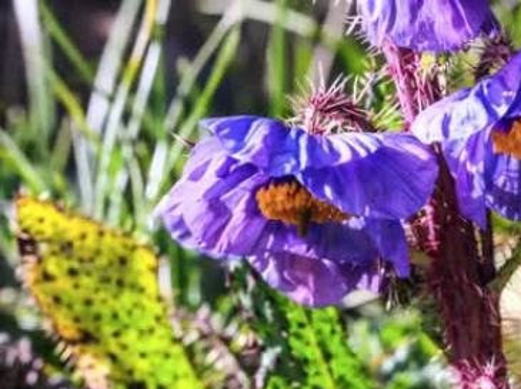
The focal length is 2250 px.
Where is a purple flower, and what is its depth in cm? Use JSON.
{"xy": [300, 204], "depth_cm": 43.0}
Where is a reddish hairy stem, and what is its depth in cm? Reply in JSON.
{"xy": [464, 314], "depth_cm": 45.7}
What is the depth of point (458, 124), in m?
0.409
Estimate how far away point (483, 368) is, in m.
0.455
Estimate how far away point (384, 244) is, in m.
0.427
